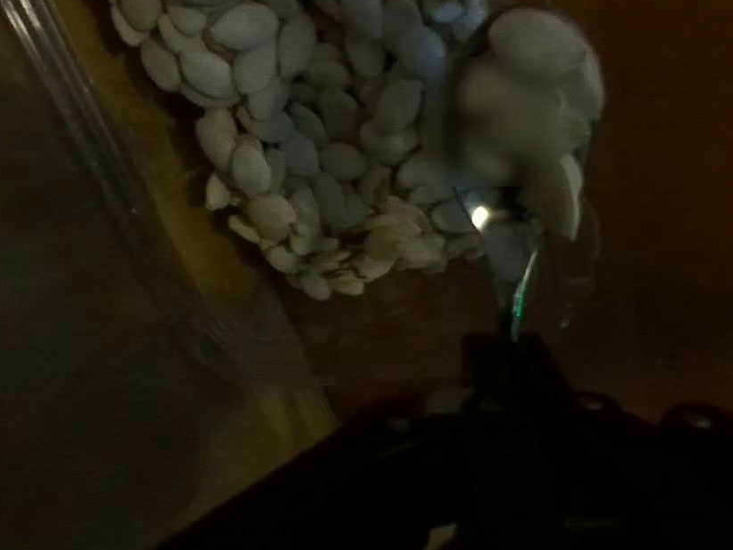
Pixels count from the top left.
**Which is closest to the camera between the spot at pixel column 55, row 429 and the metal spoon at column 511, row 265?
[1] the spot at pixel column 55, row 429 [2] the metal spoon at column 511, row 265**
[2] the metal spoon at column 511, row 265

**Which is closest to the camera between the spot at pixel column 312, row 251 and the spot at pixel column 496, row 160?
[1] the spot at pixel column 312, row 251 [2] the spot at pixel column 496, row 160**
[2] the spot at pixel column 496, row 160

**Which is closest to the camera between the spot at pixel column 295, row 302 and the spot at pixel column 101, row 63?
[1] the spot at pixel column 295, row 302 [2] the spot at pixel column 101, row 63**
[2] the spot at pixel column 101, row 63

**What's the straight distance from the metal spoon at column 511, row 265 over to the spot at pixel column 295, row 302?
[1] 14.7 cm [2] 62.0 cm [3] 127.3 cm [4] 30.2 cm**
[1] 14.7 cm

